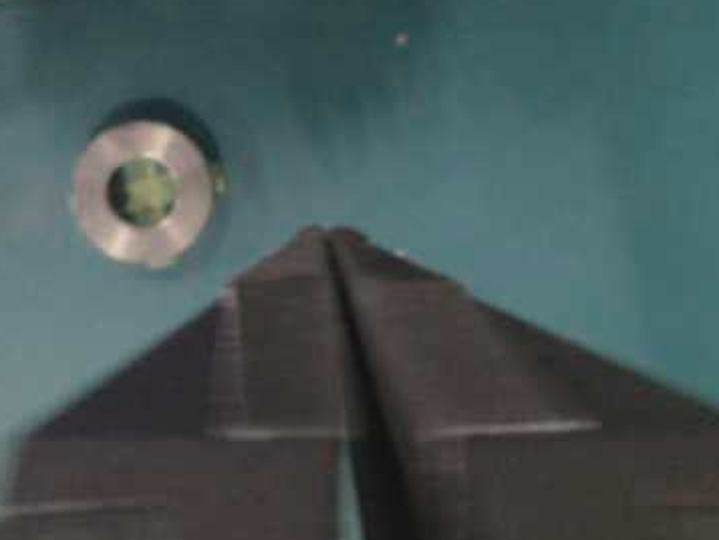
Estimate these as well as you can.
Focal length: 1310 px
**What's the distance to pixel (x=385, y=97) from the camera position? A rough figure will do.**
roughly 22 centimetres

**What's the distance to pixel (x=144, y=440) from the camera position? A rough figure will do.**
roughly 9 centimetres

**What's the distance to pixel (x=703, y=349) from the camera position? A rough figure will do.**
roughly 24 centimetres

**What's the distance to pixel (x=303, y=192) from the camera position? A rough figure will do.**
roughly 22 centimetres

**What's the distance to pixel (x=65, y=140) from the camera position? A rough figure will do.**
roughly 22 centimetres

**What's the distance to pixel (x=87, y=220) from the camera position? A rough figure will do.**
roughly 22 centimetres

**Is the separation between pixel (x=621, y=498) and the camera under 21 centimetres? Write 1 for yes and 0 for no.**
1

